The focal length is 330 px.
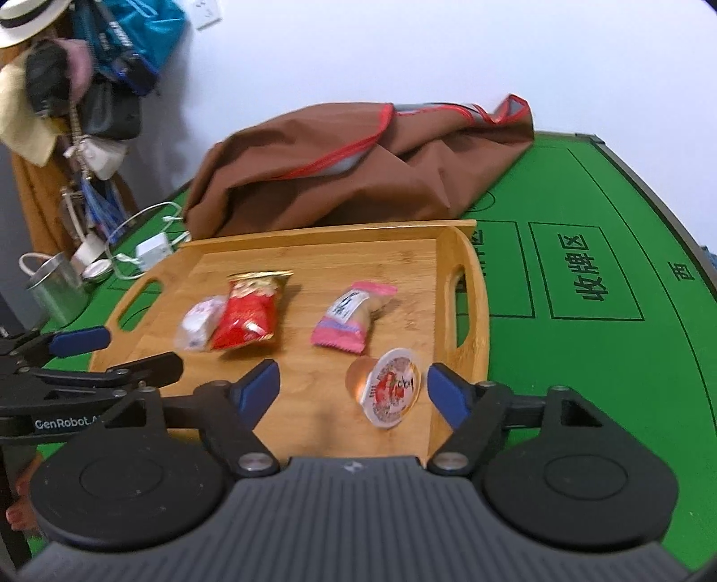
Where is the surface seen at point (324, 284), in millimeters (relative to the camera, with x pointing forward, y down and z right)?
(319, -1, -28)

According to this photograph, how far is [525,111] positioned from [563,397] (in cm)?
63.6

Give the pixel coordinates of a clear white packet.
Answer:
(199,324)

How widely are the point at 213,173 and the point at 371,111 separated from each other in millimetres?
233

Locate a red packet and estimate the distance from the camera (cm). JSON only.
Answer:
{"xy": [249, 313], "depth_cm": 25.7}

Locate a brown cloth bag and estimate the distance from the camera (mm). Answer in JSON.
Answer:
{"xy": [353, 165], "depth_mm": 345}

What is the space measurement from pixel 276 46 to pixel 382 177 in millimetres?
620

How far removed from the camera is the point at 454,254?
285mm

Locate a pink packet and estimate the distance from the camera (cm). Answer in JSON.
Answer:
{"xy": [352, 315], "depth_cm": 24.5}

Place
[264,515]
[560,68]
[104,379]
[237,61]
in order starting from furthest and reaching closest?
[237,61], [560,68], [104,379], [264,515]

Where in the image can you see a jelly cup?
(390, 387)

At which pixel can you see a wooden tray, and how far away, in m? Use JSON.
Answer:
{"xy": [313, 250], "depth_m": 0.369}

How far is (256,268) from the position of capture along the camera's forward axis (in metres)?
0.366

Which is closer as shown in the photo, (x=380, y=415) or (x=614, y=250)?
(x=380, y=415)

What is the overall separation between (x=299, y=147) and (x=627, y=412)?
0.426m

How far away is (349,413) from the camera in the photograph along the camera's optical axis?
8.19 inches

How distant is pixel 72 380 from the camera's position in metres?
0.113

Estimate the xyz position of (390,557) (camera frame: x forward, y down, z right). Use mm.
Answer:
(35, 38, 5)

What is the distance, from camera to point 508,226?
356 mm

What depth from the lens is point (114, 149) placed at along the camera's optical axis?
626mm

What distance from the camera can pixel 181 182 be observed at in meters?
1.015

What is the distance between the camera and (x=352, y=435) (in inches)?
7.68
